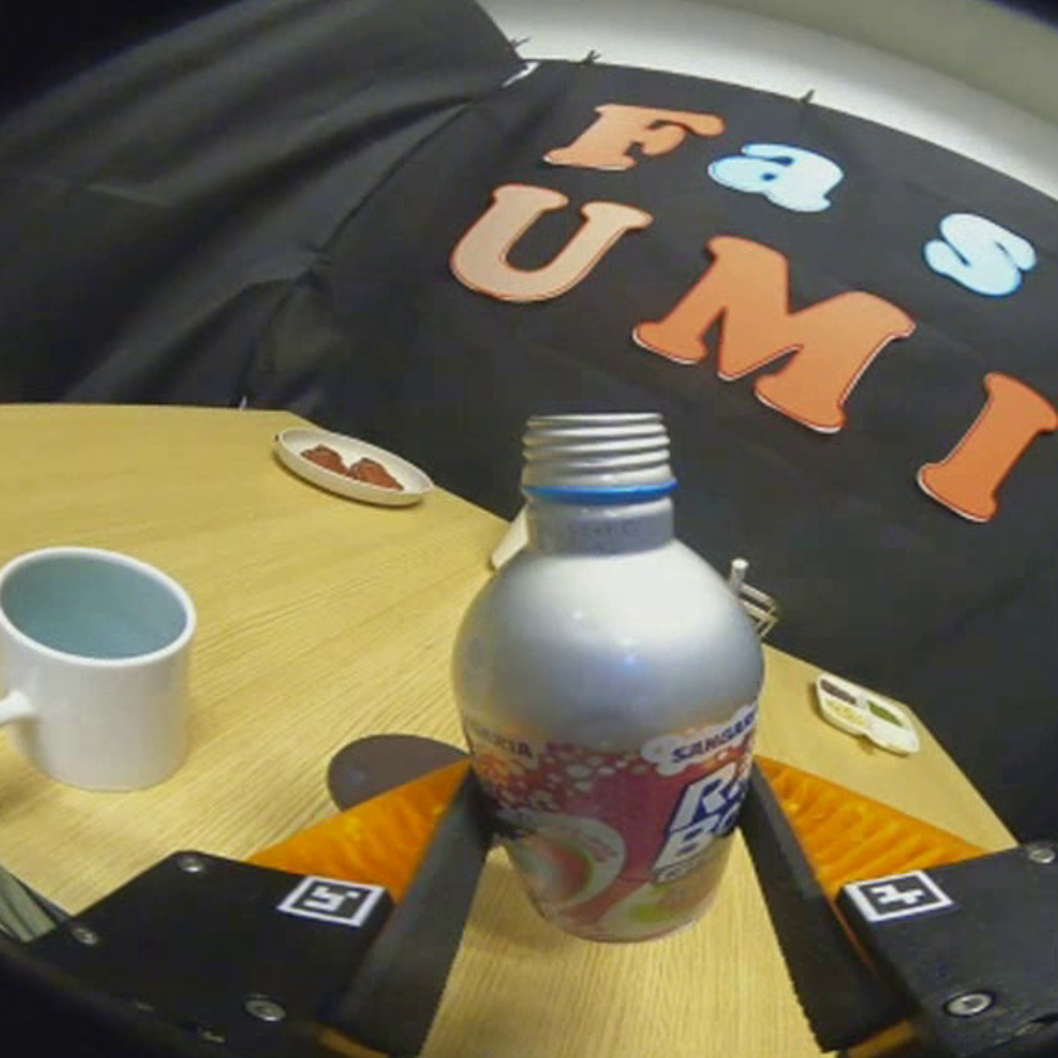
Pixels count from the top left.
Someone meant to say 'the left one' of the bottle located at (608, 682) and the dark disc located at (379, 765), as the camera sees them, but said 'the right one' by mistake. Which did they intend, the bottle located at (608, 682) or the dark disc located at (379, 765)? the dark disc
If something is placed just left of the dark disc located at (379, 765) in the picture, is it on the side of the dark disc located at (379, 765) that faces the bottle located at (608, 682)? no
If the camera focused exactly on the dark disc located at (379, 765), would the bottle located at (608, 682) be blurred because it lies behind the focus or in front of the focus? in front of the focus
